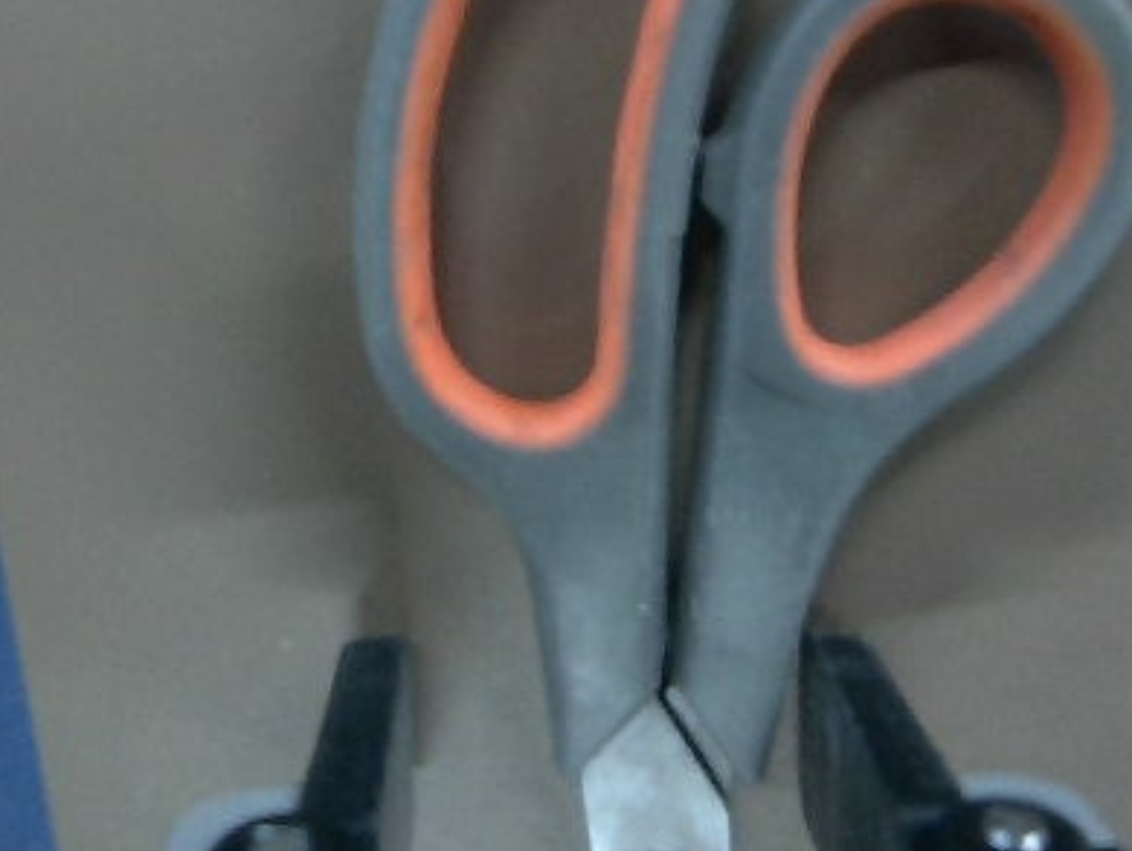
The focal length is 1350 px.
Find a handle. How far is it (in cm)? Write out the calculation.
Location: (576, 466)
Opposite edges: (358, 236), (678, 275)
Size in pixels = √((678 - 358)² + (275 - 236)²) = 322 px
True size ≈ 3.5 cm
Depth = focal length × true size / size in pixels = 1350 × 3.5 / 322 = 14.7 cm
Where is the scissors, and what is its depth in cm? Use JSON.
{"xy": [666, 683], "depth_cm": 14.8}
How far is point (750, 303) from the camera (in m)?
0.138
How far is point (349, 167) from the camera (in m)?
0.148
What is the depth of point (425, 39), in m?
0.144
